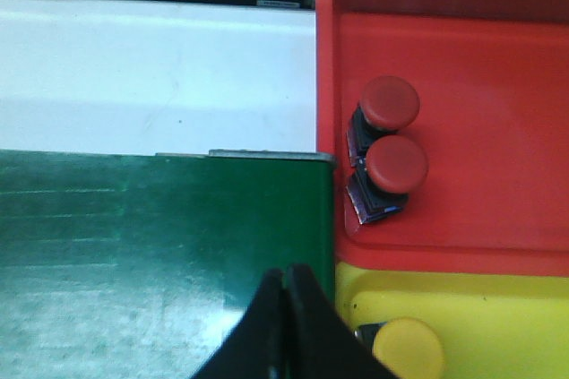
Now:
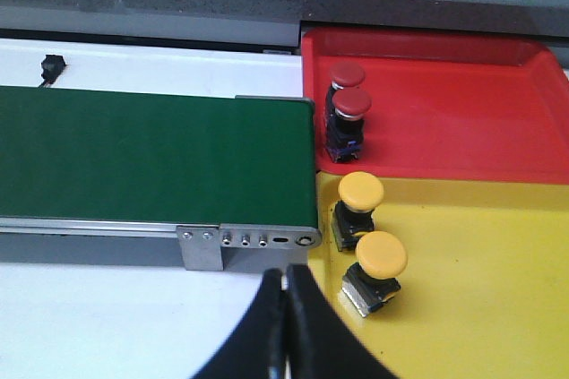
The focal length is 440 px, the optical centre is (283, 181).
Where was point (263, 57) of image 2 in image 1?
[258, 17]
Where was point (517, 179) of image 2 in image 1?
out of view
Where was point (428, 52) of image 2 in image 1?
[509, 9]
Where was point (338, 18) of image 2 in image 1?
out of view
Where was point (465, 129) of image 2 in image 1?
[553, 153]
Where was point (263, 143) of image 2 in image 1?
[253, 252]
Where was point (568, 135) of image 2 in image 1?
out of view
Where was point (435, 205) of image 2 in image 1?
[502, 297]
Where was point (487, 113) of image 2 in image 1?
out of view
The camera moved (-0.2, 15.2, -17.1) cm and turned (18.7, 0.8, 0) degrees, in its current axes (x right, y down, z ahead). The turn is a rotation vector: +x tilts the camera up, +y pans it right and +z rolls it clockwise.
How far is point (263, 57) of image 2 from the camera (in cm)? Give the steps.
In image 1: (258, 17)
Lens distortion: small
Without the rotation = (258, 17) rotated by (-18.7, -0.8, 0) degrees = (254, 168)
Parallax in y = 168 - 57 = 111 px
Pixels from centre = 168 - 181 = -13 px
Depth = (focal length * move down - pixels from centre * move ahead) / parallax = (440 * 15.2 - (-13) * (-17.1)) / 111 = (6688 - 222.3) / 111 = 6465.7 / 111 = 58.2 cm
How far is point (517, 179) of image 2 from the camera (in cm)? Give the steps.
In image 1: out of view, so can't triangulate
Estimated depth: about 42.8 cm
